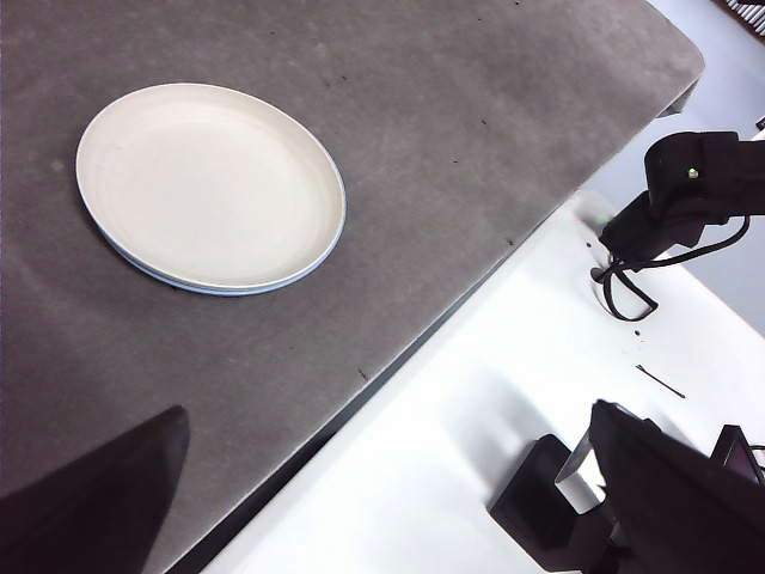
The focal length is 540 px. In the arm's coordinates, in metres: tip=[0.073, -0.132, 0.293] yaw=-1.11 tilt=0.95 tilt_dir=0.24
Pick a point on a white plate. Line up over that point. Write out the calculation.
White plate: pixel (210, 190)
Spot straight below the gripper: (268, 553)
Gap right in the image ≈ -0.082 m
Gap up in the image ≈ 0.272 m
Image right, in the arm's axes = (cos(yaw), sin(yaw)) = (cos(-1.11), sin(-1.11)) = (0.445, -0.896)
Image up, in the arm's axes = (-sin(yaw), cos(yaw)) = (0.896, 0.445)
Move = gap right × image right + gap up × image up = -0.082 × (0.445, -0.896) + 0.272 × (0.896, 0.445) = (0.207, 0.195) m
New position = tip + move = (0.073, -0.132) + (0.207, 0.195) = (0.280, 0.063) m
Distance to move = √(0.207² + 0.195²) = 0.284 m
Already lined up (within 0.02 m)? 0.284 ≥ 0.02, so no
